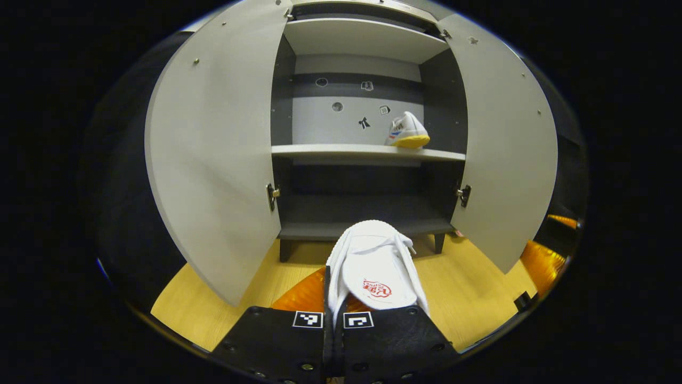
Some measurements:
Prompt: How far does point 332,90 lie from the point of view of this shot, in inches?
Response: I'd say 18.8 inches.

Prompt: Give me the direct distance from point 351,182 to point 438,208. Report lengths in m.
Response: About 0.307 metres.

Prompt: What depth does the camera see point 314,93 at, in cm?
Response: It's roughly 48.0 centimetres from the lens.

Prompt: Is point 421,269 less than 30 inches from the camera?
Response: yes

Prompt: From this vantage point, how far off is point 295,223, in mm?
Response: 383 millimetres from the camera.

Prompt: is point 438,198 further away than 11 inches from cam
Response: yes

